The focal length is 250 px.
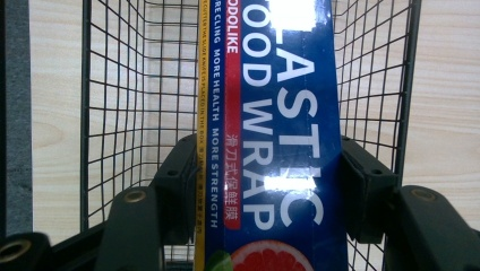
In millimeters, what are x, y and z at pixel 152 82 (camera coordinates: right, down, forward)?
(-65, -39, 181)

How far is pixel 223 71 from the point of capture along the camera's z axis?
8.4cm

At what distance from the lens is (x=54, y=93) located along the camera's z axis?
0.586 ft

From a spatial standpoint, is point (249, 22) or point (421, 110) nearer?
point (249, 22)

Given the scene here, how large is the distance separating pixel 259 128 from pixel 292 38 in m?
0.035

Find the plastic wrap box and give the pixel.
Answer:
(270, 141)

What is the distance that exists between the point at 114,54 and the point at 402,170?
0.196m

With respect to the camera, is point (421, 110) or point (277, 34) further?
point (421, 110)

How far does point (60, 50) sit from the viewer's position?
6.95 inches

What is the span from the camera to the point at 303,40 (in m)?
0.088

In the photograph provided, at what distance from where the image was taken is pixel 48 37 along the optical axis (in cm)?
17.5

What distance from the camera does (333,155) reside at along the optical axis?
83mm

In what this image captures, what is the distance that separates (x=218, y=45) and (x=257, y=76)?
0.056 feet

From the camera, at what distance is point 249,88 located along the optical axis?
0.083 metres

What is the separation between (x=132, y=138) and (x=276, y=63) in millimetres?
129

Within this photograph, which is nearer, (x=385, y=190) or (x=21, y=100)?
(x=385, y=190)

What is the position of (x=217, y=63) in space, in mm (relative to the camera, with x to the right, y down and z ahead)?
(-8, -25, 84)

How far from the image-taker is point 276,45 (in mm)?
87
